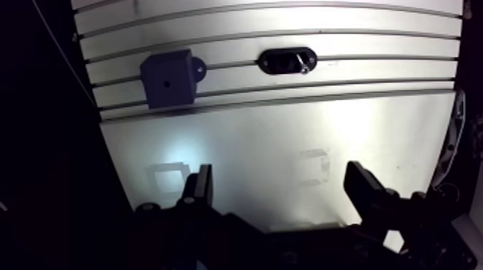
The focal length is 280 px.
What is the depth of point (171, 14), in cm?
42.9
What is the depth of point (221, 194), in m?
0.604
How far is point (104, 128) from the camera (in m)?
0.511
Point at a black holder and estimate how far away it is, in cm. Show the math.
Location: (287, 60)
Endpoints: (285, 48), (287, 74)
Size in the image = √((287 - 285)² + (74 - 48)²) = 26 px
Physical size ≈ 4.6 cm
Depth = focal length · physical size / size in the image = 280 · 4.6 / 26 = 49.5 cm
